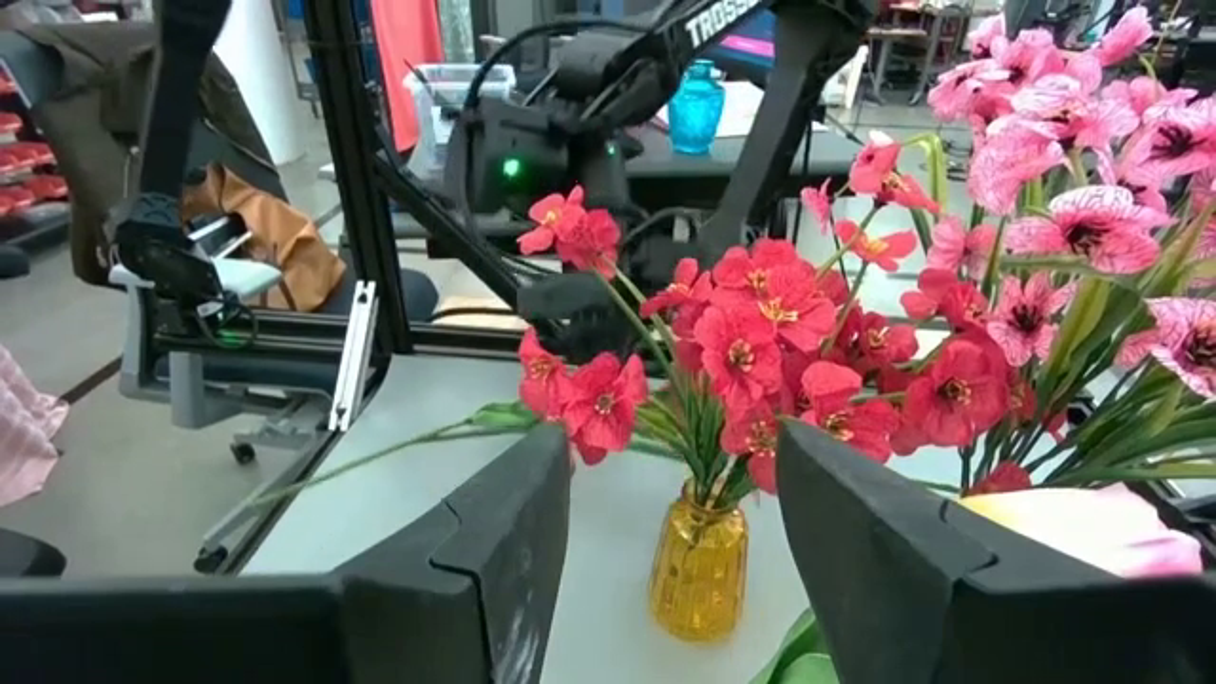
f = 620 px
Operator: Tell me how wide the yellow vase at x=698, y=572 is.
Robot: about 6.0 centimeters
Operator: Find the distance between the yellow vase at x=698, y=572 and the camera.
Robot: about 39.2 centimeters
